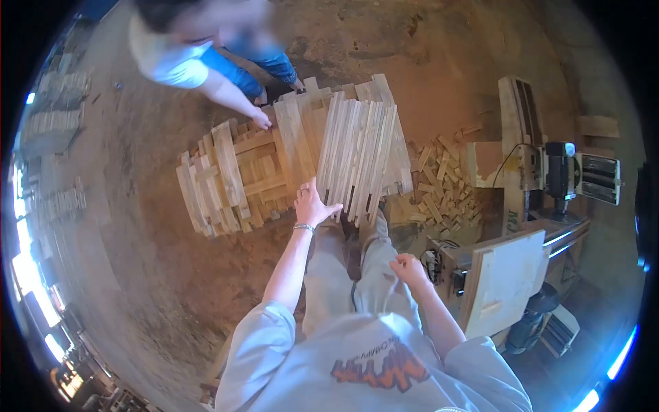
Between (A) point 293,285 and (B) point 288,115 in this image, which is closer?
(A) point 293,285

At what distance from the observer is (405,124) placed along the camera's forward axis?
1160mm

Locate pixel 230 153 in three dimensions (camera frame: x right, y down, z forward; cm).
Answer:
(-43.7, -27.9, 83.6)

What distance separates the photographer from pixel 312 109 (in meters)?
0.71

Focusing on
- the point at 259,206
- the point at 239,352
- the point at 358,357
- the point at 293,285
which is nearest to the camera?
the point at 239,352

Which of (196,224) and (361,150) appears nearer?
(361,150)

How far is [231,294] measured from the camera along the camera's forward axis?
1398 mm

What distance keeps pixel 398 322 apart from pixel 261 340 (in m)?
0.30

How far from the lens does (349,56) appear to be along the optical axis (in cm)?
101.4

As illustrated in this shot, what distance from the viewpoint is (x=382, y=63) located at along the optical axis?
3.360 feet

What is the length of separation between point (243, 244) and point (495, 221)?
201.8cm

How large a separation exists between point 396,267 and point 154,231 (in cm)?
177.8

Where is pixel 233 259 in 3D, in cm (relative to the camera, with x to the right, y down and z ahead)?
(-65.6, 29.9, 132.7)

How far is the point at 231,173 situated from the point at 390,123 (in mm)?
691

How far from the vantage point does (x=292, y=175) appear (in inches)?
31.04

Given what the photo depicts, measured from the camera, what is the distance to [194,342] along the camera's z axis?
60.60 inches

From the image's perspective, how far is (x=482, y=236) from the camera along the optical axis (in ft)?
4.29

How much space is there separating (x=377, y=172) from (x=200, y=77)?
2.065ft

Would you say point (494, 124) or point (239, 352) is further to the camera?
point (494, 124)

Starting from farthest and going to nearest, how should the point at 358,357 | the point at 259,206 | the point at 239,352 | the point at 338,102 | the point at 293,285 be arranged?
the point at 259,206
the point at 338,102
the point at 293,285
the point at 358,357
the point at 239,352

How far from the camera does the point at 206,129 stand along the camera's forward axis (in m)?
1.12

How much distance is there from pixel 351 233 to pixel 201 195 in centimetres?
87.2

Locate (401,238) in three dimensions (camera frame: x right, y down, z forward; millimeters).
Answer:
(464, 148, 1310)
